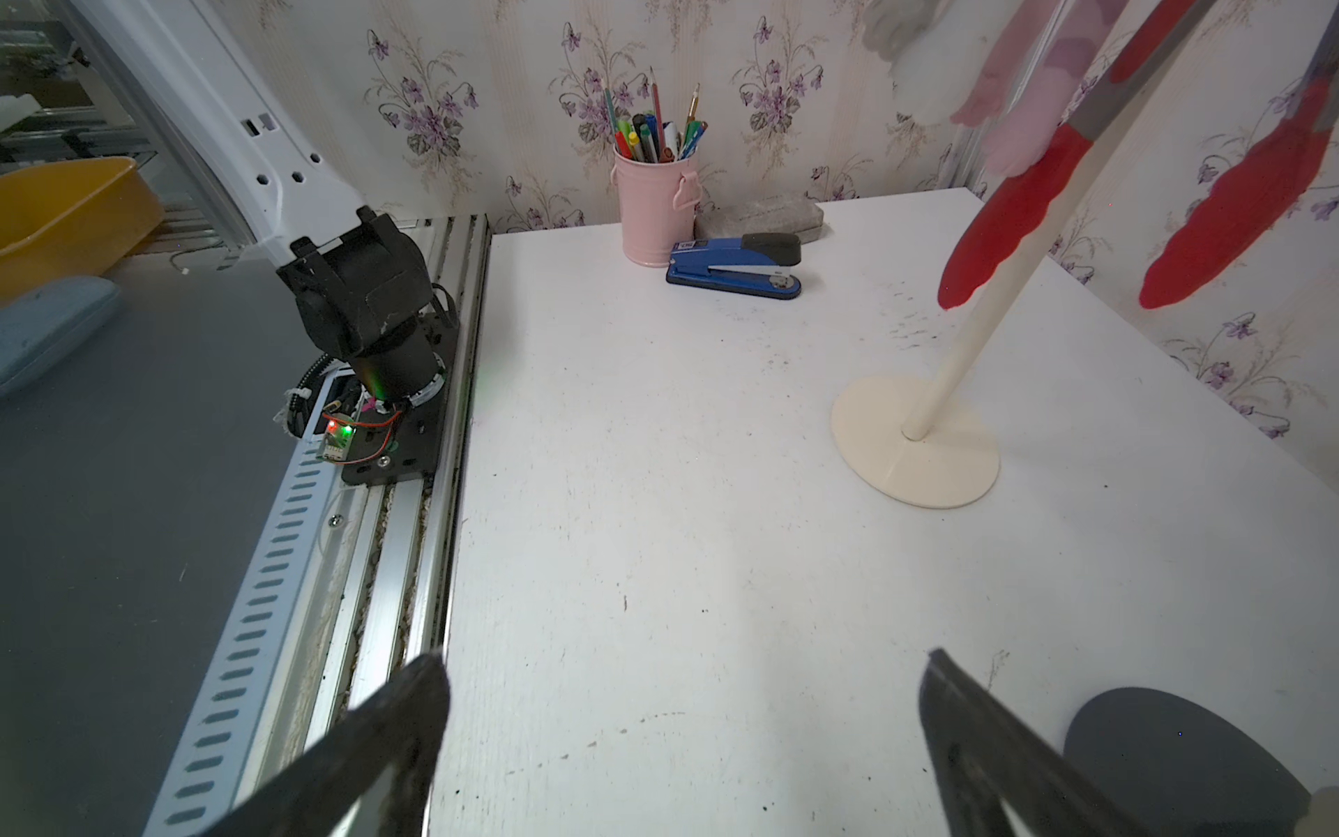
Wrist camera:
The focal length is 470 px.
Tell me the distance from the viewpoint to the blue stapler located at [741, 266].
542 mm.
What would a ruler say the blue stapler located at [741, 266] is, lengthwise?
137 mm.
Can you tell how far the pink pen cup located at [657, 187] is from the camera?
507 mm.
